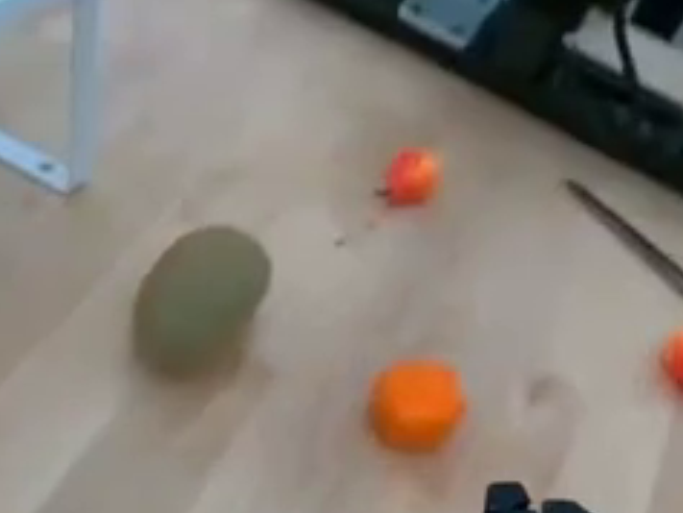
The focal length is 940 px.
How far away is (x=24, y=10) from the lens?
0.366 meters

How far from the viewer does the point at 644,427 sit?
0.468m

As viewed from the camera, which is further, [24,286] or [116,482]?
[24,286]

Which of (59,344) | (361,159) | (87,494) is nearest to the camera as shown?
(87,494)

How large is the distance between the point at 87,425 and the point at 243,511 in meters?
0.074

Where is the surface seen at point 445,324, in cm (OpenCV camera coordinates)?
(5.5, 3.6, 48.4)

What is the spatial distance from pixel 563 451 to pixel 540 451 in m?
0.013

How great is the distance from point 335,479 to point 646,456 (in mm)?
166

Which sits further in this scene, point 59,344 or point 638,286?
point 638,286

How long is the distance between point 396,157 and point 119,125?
0.492 feet

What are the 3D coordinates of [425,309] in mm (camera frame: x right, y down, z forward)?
(45, 28, 487)

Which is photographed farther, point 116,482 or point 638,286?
point 638,286

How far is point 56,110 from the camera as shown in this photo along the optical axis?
0.519 metres

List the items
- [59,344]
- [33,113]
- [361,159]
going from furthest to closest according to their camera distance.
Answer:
[361,159] → [33,113] → [59,344]

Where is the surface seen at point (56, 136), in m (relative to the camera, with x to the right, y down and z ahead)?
(-0.144, -0.059, 0.506)

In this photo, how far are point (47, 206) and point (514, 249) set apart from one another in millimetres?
249

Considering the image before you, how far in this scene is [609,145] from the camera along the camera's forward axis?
62.2cm

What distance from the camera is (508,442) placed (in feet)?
1.446

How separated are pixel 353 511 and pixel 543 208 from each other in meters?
0.252

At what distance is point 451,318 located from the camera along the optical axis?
1.602ft

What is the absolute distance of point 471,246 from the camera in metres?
0.529

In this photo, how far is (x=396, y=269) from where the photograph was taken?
502 millimetres

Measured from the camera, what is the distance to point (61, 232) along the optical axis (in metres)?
0.466
